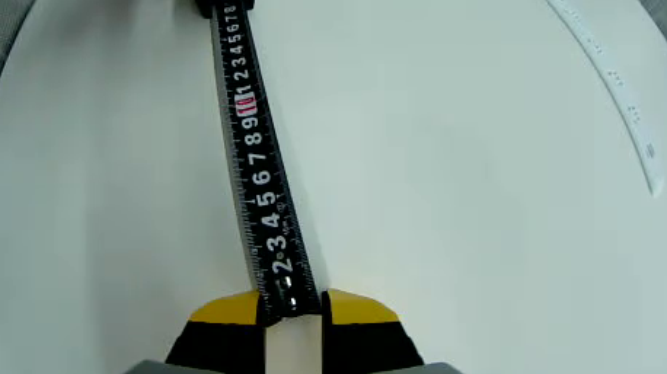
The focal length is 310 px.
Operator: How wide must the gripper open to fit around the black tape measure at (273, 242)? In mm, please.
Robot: Around 22 millimetres, I'd say.
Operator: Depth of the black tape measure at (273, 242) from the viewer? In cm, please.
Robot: It's about 11.6 centimetres away.
